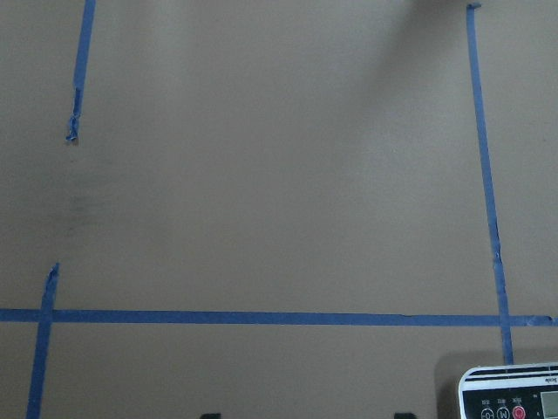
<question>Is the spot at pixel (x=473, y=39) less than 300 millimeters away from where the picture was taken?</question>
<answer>no</answer>
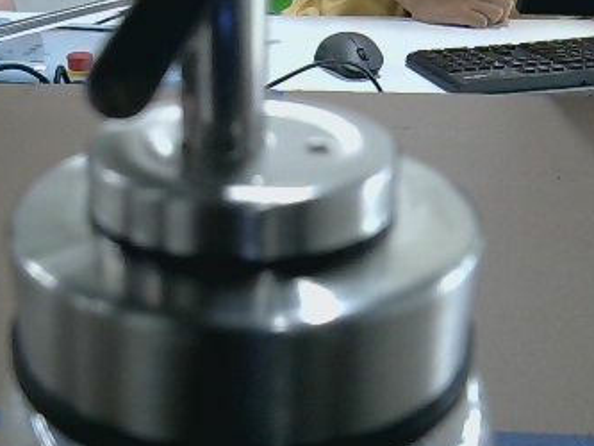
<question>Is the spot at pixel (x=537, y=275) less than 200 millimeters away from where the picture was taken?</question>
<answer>no</answer>
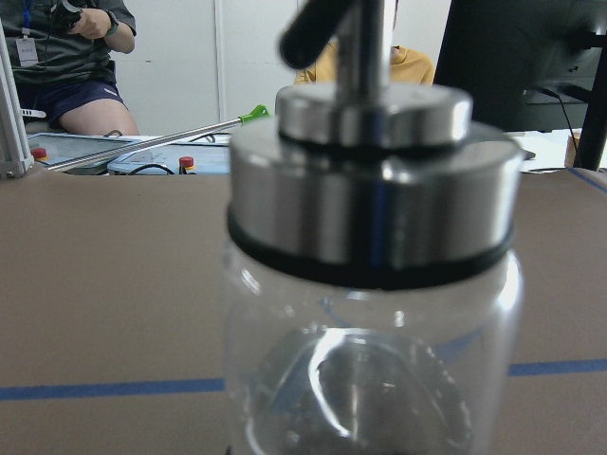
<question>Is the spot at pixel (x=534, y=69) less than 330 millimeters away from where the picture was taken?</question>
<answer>no</answer>
